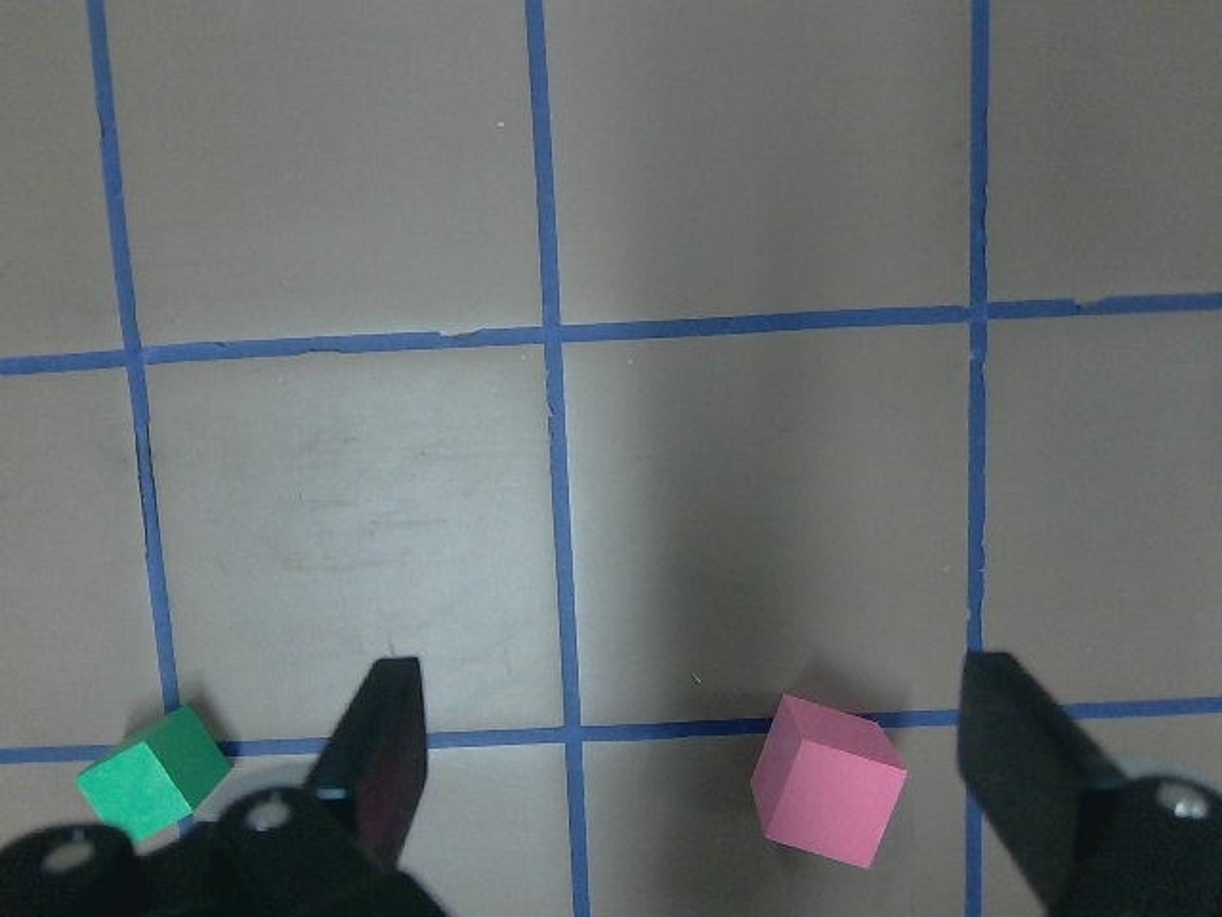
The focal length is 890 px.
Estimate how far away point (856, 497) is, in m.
0.512
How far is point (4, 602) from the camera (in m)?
0.522
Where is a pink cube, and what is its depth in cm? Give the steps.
Pixel: (825, 793)
Opposite edges: (759, 760), (897, 806)
Size in pixels = sqrt((897 - 759)^2 + (806 - 760)^2) = 145 px
Physical size: about 7.9 cm
Distance = focal length * physical size / size in pixels = 890 * 7.9 / 145 = 48.5 cm
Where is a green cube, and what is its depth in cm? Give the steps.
Pixel: (151, 768)
Opposite edges: (129, 738), (186, 817)
Size in pixels = sqrt((186 - 129)^2 + (817 - 738)^2) = 97 px
Physical size: about 5.4 cm
Distance = focal length * physical size / size in pixels = 890 * 5.4 / 97 = 49.5 cm
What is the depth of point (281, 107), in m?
0.486
